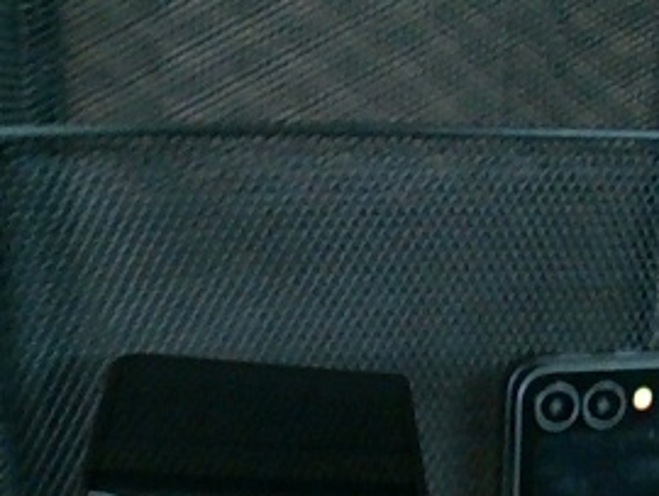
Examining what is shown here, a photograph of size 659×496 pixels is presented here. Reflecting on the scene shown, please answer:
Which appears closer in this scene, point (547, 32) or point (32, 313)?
point (32, 313)

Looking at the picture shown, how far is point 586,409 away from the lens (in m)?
0.279

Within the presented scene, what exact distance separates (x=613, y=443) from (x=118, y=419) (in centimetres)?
15.5

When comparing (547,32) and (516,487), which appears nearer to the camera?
(516,487)

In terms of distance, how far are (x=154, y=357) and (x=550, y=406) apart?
12.1 cm

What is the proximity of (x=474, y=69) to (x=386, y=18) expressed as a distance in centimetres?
4.0

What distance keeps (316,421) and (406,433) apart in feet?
0.067

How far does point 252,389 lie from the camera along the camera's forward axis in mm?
217

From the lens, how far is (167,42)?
35.9 centimetres

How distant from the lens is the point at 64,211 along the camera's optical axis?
0.253 metres

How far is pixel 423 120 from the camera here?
37.8cm

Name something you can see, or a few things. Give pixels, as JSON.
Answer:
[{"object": "basket", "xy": [262, 250]}]

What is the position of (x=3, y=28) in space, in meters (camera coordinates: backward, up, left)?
(-0.281, 0.063, 0.094)

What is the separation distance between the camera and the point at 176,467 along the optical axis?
190 mm

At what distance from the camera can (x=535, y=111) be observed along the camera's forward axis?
0.385m

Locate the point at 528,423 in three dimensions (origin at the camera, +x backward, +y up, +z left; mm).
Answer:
(-277, -52, -59)

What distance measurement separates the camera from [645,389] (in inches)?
11.04

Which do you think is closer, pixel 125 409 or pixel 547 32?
pixel 125 409
